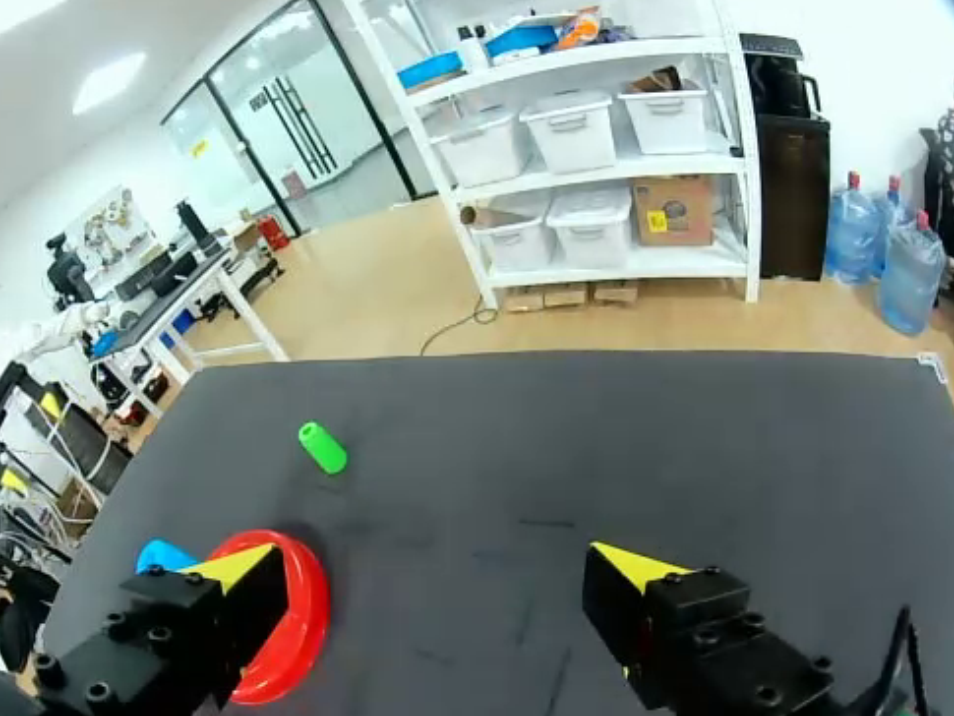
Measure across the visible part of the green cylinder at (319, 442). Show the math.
Real size ~ 5.7 cm
Endpoints: (304, 425), (341, 468)
Apparent size = sqrt((341 - 304)**2 + (468 - 425)**2) = 57 px
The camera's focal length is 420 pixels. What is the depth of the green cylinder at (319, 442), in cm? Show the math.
Distance from the camera = focal length * real size / apparent size = 420 * 5.7 / 57 = 42.0 cm
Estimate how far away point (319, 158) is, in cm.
316.9
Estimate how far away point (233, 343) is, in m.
2.715
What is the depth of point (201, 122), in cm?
300.8
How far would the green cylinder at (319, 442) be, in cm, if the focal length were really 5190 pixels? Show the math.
Distance from the camera = focal length * real size / apparent size = 5190 * 5.7 / 57 = 519.0 cm
